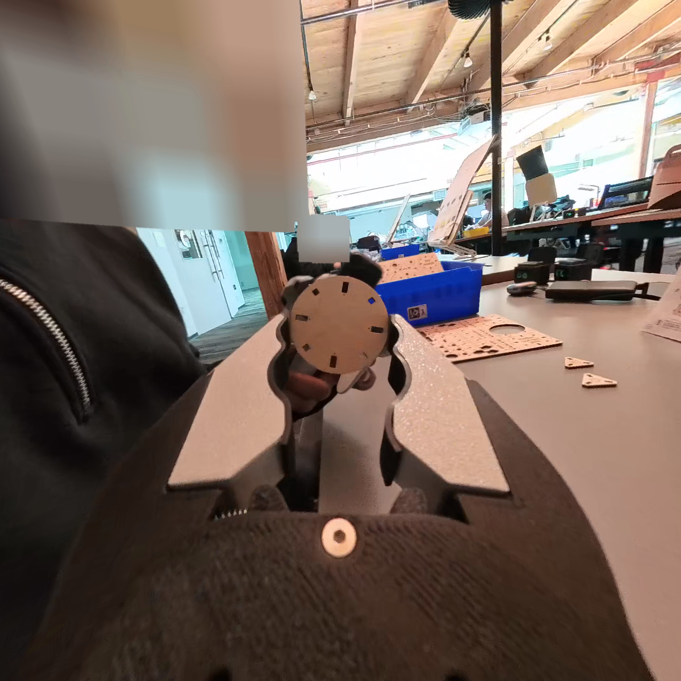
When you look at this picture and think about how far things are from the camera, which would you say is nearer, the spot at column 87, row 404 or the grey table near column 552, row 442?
the spot at column 87, row 404
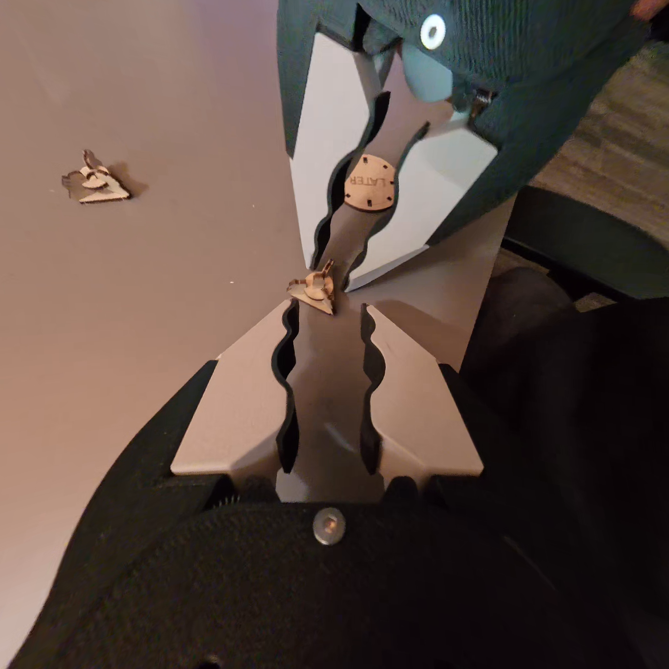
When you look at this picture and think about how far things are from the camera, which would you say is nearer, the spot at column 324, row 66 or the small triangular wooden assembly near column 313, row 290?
the spot at column 324, row 66
